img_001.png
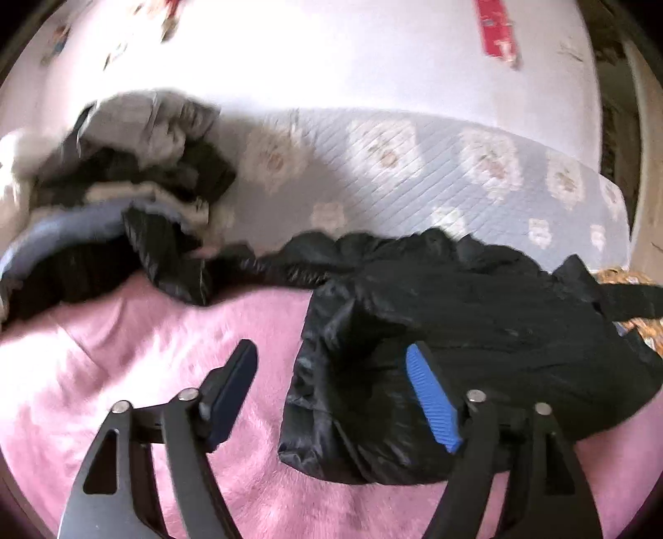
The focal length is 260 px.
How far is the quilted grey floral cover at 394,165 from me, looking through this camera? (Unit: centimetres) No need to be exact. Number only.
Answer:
57
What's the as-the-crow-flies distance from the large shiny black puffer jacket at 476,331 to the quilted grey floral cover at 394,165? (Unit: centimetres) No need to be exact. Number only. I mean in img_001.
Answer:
46
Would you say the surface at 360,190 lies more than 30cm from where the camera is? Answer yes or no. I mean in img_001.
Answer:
Yes.
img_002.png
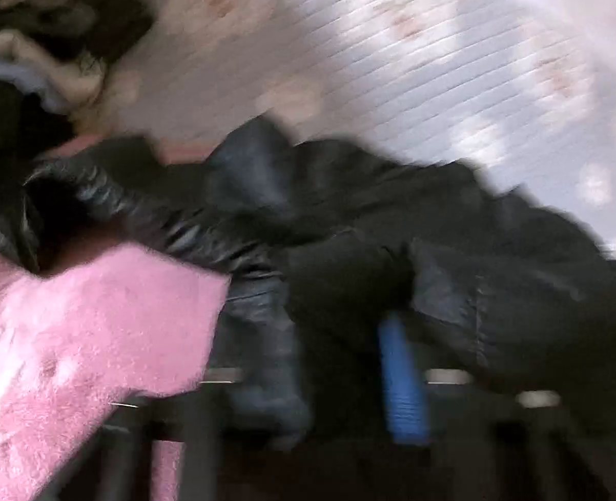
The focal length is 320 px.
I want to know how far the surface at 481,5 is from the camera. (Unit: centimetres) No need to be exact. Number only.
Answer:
33
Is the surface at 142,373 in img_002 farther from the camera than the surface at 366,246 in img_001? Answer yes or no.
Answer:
No.
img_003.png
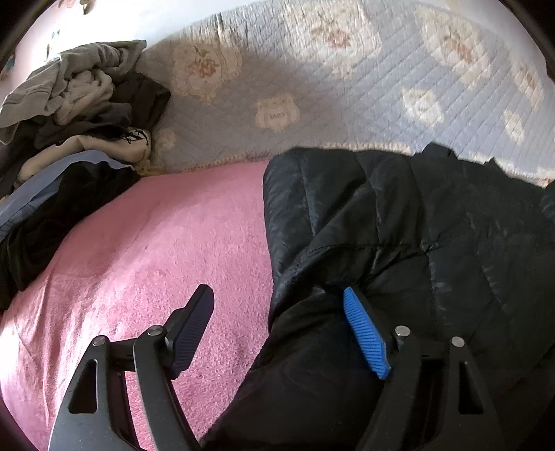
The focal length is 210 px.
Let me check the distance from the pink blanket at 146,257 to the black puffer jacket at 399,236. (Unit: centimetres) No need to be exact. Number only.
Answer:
21
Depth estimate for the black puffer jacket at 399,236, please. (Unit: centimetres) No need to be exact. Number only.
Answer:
12
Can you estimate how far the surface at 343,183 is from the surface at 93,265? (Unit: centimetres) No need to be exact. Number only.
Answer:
28
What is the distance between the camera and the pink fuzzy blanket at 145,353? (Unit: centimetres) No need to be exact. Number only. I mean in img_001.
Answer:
22
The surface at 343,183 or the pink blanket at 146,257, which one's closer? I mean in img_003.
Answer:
surface at 343,183
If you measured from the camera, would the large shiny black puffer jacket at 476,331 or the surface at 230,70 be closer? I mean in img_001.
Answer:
large shiny black puffer jacket at 476,331
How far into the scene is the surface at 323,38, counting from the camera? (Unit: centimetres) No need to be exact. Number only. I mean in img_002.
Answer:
39
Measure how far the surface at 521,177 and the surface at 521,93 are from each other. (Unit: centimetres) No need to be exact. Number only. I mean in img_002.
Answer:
14
